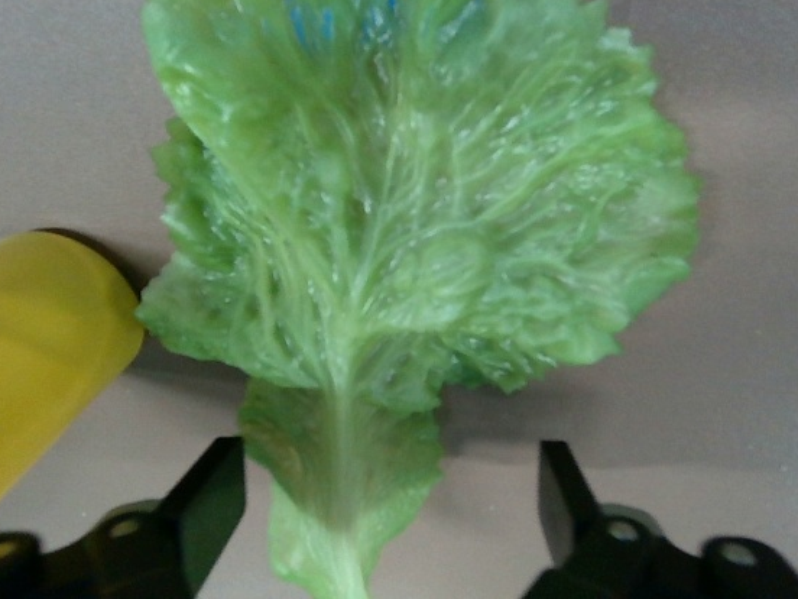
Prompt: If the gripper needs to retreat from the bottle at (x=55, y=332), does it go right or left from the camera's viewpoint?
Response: right

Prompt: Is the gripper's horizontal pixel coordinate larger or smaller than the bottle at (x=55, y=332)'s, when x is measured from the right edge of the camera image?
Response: smaller

